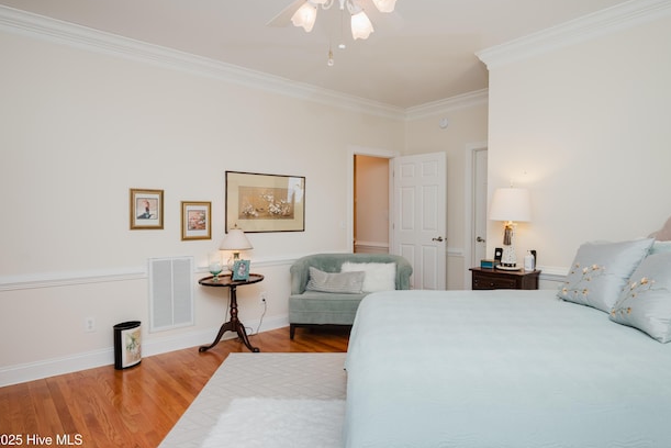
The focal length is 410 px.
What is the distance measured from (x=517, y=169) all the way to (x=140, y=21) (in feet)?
11.3

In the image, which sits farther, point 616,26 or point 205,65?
point 205,65

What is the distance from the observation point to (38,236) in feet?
10.5

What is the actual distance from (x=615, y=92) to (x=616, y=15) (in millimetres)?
559

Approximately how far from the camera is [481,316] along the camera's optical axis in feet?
6.71

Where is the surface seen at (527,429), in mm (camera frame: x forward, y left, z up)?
(1174, -550, -589)

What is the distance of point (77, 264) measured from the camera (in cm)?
338

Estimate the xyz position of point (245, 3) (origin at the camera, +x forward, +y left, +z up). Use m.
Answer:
(2.96, 0.65, 1.58)

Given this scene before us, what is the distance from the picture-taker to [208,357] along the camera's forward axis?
3.70 metres

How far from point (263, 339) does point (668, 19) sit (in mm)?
4285

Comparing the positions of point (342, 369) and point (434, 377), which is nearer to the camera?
point (434, 377)

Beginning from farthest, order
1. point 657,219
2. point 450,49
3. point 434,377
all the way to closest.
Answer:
point 450,49
point 657,219
point 434,377

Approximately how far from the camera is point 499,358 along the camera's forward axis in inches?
58.8

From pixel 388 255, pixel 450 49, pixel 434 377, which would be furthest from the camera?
pixel 388 255

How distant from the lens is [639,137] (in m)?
3.08

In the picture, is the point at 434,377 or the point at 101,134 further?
the point at 101,134

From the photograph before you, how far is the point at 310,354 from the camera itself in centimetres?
372

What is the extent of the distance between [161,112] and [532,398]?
3739 millimetres

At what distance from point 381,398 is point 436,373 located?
0.22 m

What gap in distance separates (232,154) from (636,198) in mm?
3578

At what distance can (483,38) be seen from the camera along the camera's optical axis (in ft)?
11.7

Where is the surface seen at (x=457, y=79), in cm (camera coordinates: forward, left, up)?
(456, -135, 159)

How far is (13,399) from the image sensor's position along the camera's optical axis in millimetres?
2842
